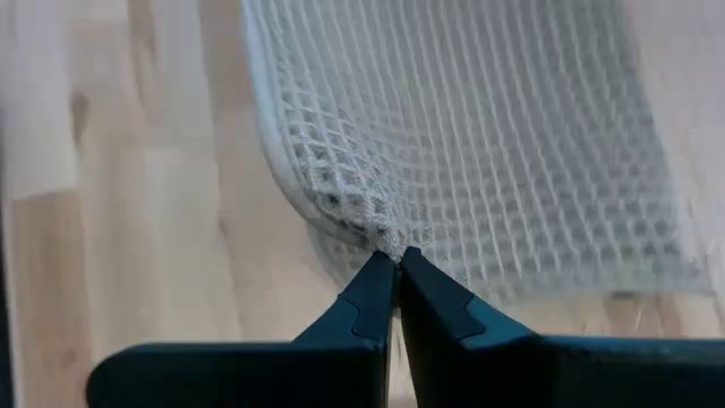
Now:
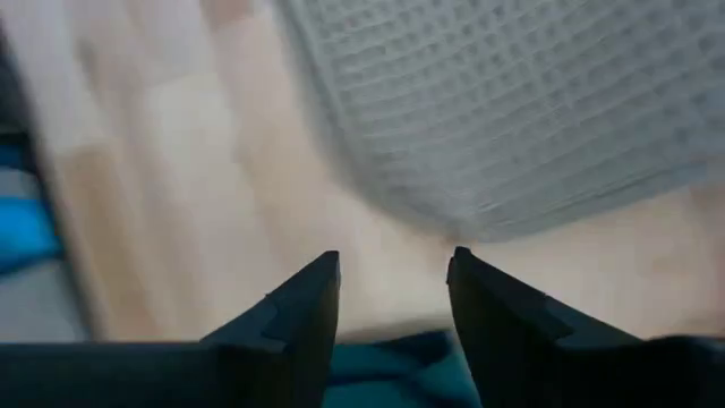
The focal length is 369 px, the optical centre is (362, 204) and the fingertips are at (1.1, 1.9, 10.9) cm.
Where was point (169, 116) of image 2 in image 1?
[156, 179]
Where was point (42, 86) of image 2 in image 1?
[18, 135]
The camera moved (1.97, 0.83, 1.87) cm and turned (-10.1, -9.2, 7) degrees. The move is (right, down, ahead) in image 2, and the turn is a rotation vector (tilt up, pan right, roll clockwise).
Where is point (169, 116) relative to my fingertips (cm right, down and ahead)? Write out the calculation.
Match in image 1: (156, 179)
Lens distortion: small
Corrected for the turn = (156, 179) rotated by (10.1, 9.2, -7) degrees = (219, 137)
Shift in x = 219 − 169 = 50 px
Pixels from centre = 219 − 362 = -143 px
Depth = (focal length × move right − pixels from centre × move ahead) / shift = (369 × 1.97 − (-143) × 1.87) / 50 = (726.93 − (-267.41)) / 50 = 994.34 / 50 = 19.9 cm
Right of the camera = (x − centre x) × depth / focal length = (169 − 362) × 19.9 / 369 = -10.4 cm
Down from the camera = (y − centre y) × depth / focal length = (116 − 204) × 19.9 / 369 = -4.7 cm
Offset = (right, down, depth) − fingertips = (-10.4, -4.7, 19.9) − (1.1, 1.9, 10.9) = (-11.5, -6.6, 9.0) cm
Between the fingers? no
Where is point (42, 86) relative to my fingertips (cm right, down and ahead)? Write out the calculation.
Match in image 1: (18, 135)
Lens distortion: small
Corrected for the turn = (18, 135) rotated by (10.1, 9.2, -7) degrees = (97, 114)
Shift in x = 97 − 42 = 55 px
Pixels from centre = 97 − 362 = -265 px
Depth = (focal length × move right − pixels from centre × move ahead) / shift = (369 × 1.97 − (-265) × 1.87) / 55 = (726.93 − (-495.55)) / 55 = 1222.48 / 55 = 22.2 cm
Right of the camera ≈ -19.5 cm
Down from the camera ≈ -7.2 cm
Offset = (right, down, depth) − fingertips = (-19.5, -7.2, 22.2) − (1.1, 1.9, 10.9) = (-20.6, -9.1, 11.3) cm
Between the fingers? no
